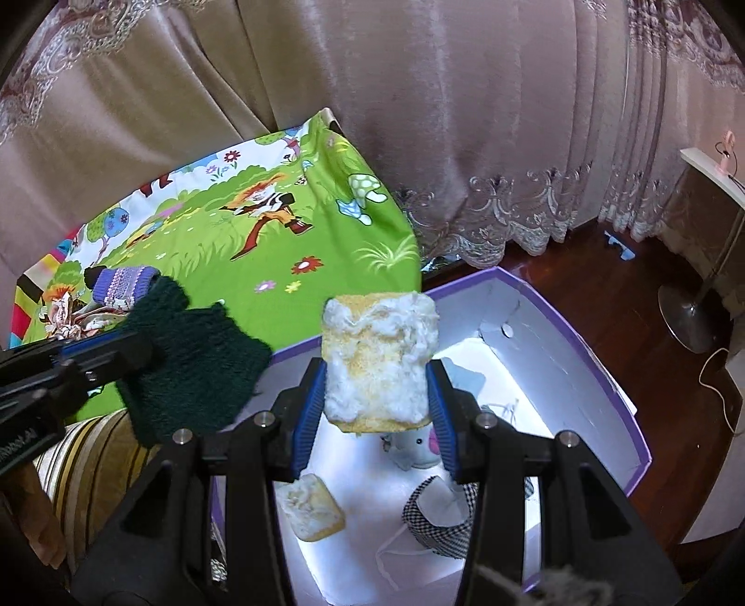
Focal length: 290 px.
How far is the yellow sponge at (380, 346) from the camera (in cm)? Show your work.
Real size ≈ 6.2 cm
Edge pixels: (380, 292), (380, 432)
Size in pixels = 432 − 292 = 140 px
Depth = focal length × real size / size in pixels = 290 × 6.2 / 140 = 12.8 cm
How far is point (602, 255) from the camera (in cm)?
109.9
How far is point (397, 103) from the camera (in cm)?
55.1
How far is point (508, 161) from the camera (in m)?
0.696
